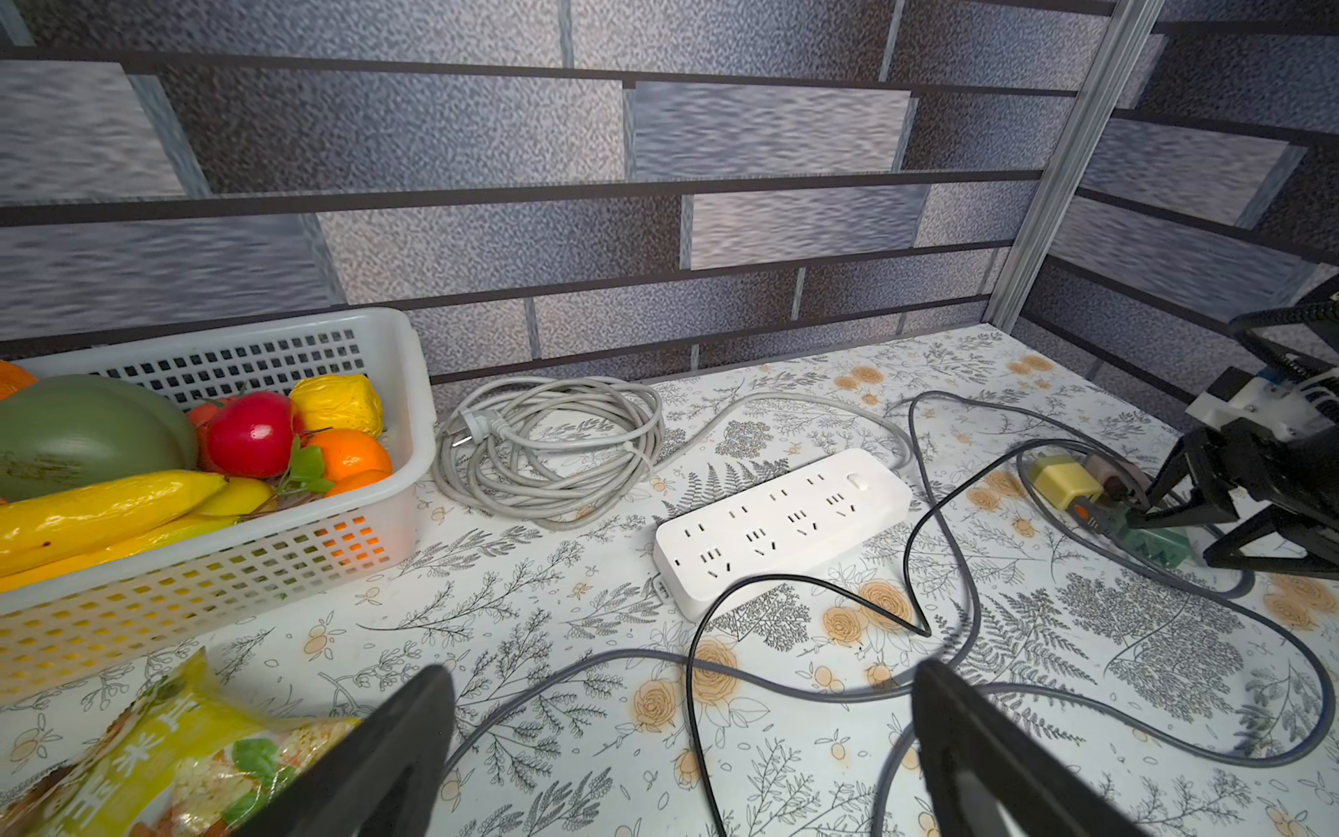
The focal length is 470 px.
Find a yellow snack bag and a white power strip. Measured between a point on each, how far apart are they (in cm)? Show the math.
Yellow snack bag: at (188, 762), depth ≈ 22.6 cm
White power strip: at (788, 524), depth ≈ 38.3 cm
Gap in the image plane ≈ 33.4 cm
Depth gap = 38.3 - 22.6 = 15.7 cm
Total distance = √(gap in the image plane² + depth gap²) = √(33.4² + 15.7²) = 36.9 cm
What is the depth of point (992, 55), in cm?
56.6
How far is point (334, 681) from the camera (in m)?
0.301
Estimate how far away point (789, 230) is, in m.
0.594
